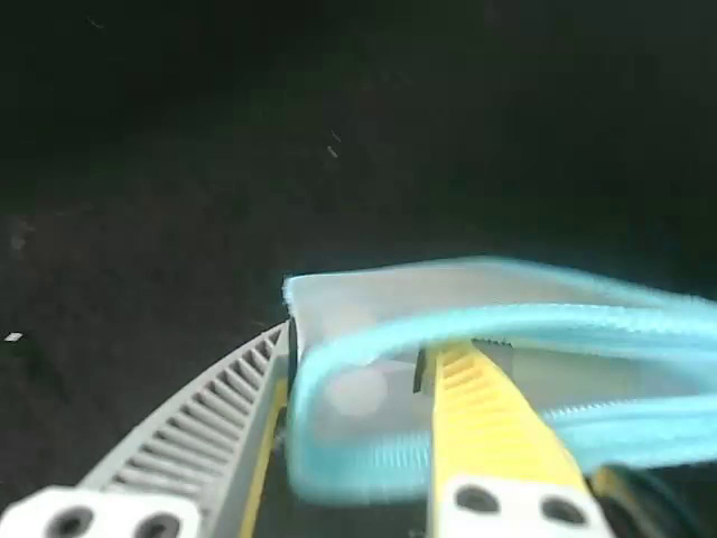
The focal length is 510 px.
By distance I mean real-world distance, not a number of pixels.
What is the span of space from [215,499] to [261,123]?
0.31 meters

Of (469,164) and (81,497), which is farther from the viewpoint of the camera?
(469,164)

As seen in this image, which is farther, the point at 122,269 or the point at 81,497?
the point at 122,269

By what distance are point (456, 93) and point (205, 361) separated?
0.25 meters

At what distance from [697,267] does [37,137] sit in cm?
45.4

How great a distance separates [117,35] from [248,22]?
9.9 centimetres

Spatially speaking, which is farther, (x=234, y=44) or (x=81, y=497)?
(x=234, y=44)

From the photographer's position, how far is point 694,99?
1.120ft

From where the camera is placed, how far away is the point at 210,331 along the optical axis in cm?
32.8

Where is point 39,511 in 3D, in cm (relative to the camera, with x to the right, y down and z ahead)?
(-4.1, 3.4, 6.9)

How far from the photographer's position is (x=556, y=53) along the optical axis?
0.35 meters

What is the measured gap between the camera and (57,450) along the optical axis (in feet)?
1.05

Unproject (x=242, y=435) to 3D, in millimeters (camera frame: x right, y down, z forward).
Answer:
(-19, 32, 95)

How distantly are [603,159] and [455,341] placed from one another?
266 mm

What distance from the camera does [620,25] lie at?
355 mm

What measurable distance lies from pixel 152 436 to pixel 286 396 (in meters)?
0.04

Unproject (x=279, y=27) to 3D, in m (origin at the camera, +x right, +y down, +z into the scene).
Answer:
(-0.048, -0.171, 0.372)

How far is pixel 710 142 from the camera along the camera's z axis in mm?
335

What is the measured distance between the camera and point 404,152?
1.138 ft

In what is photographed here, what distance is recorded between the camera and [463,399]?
0.348ft

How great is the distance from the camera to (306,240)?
0.34 meters
